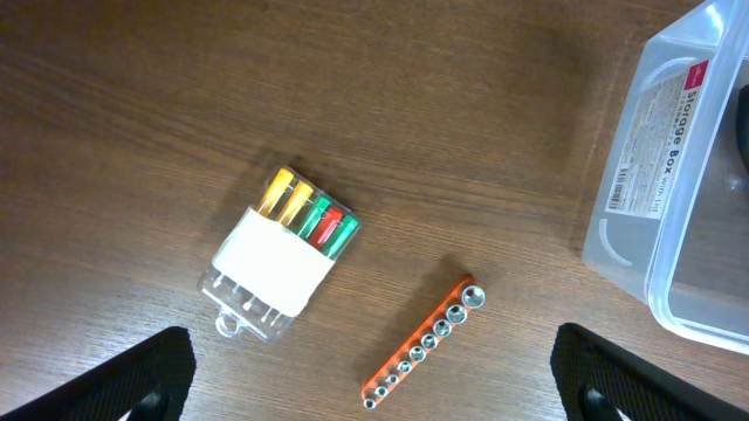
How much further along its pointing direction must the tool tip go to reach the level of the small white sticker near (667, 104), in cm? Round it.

13 centimeters

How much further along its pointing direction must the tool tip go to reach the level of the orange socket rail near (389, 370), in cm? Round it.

12 centimeters

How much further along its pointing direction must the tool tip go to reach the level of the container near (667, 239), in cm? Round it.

8 centimeters

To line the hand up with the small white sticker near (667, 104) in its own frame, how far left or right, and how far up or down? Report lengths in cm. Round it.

right by 16 centimeters and up by 4 centimeters

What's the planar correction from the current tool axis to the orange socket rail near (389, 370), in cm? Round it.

right by 1 centimeter and down by 15 centimeters

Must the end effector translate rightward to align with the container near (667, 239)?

yes

